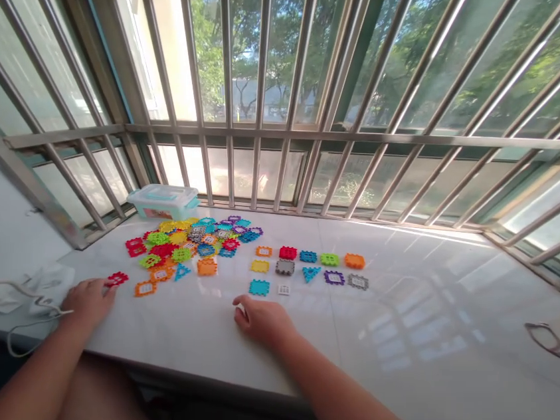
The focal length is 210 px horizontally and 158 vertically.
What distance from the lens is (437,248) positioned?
1.021 meters

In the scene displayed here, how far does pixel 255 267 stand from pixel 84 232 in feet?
2.065

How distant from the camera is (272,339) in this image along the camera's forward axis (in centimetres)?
40.5

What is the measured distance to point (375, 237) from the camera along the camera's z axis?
99.7cm

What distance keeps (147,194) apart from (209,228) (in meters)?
0.323

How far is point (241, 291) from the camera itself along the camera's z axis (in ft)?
1.720

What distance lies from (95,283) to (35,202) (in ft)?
1.064

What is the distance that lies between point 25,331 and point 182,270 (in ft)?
1.152

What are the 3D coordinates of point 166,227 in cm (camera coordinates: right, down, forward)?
(-43.1, 8.6, 72.1)

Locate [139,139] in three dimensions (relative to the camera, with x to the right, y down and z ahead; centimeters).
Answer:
(-57.7, -38.3, 75.9)

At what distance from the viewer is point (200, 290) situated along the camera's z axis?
508 mm

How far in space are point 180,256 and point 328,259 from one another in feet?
1.517

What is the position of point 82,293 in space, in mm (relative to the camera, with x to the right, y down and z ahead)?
(-449, 254, 401)

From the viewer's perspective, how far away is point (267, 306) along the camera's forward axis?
17.24 inches

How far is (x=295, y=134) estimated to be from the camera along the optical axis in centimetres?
67.8

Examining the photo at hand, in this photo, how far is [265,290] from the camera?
544mm

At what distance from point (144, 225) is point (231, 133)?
0.560 m

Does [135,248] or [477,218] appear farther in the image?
[477,218]

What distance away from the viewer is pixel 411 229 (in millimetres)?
962
